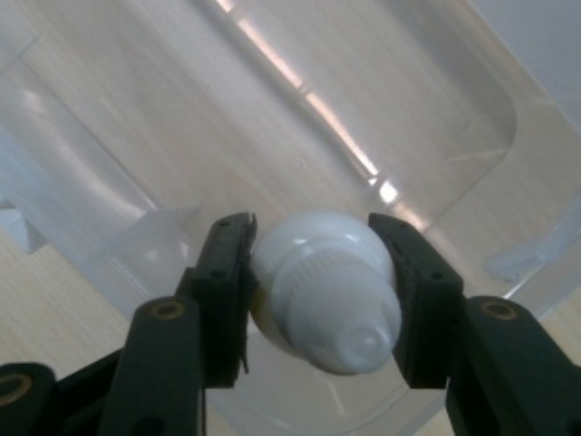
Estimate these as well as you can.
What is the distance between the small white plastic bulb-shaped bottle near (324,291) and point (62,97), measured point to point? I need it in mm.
about 195mm

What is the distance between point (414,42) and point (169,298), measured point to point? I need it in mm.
about 194mm

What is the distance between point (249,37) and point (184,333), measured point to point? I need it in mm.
about 180mm

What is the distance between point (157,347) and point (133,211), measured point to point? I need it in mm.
about 162mm

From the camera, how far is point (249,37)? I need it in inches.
about 8.0in

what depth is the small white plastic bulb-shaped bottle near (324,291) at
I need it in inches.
about 2.8in

